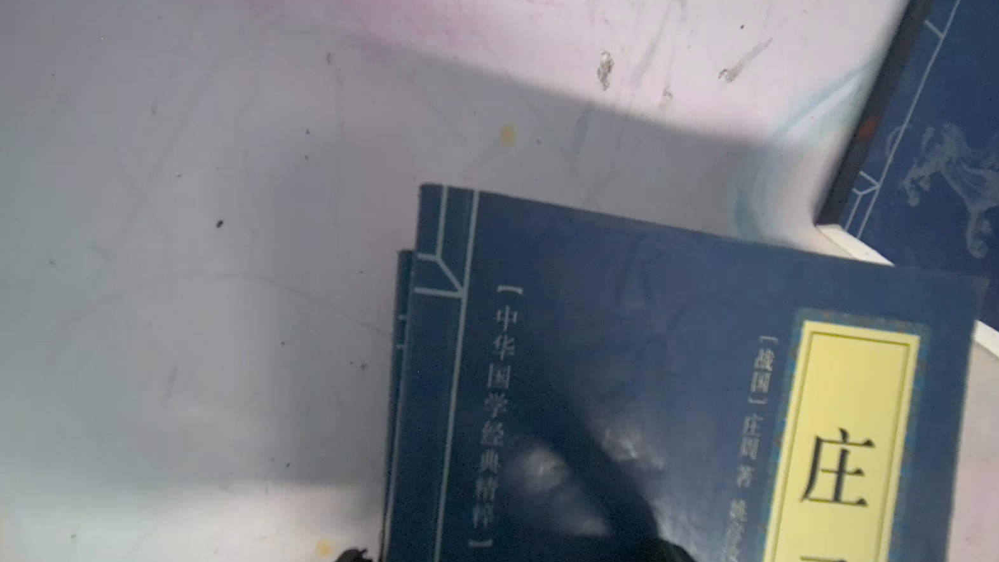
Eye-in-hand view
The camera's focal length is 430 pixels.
Prompt: fingertips—the cover at <606, 332> distance? Report lengths in inches. Write numbers in words.
Response: Two inches

